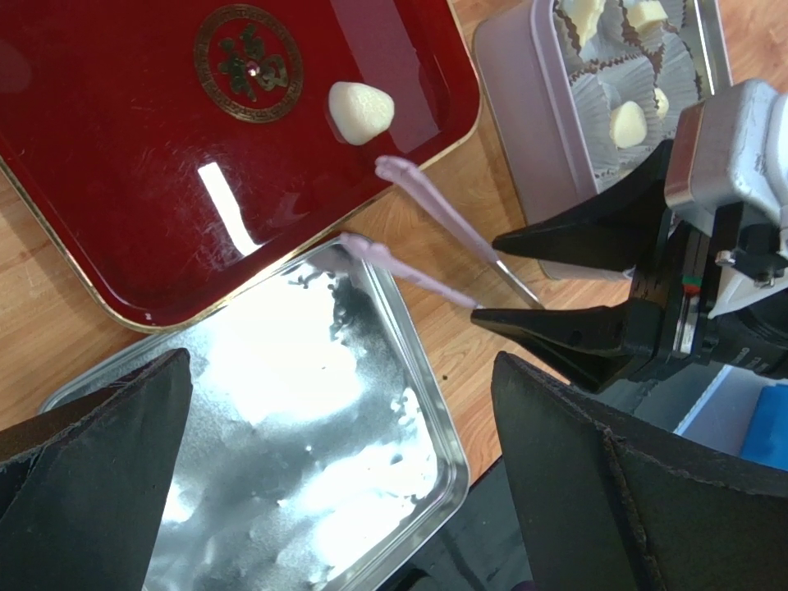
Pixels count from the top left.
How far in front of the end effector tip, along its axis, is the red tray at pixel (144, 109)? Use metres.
0.131 m.
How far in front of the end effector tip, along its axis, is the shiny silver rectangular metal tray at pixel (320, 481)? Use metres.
0.028 m.
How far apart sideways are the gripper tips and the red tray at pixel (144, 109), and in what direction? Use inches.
Left by 3.4 in.
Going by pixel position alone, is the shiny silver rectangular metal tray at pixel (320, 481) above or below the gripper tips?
Below.
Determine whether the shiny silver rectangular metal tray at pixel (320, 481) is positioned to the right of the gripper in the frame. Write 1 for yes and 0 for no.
0
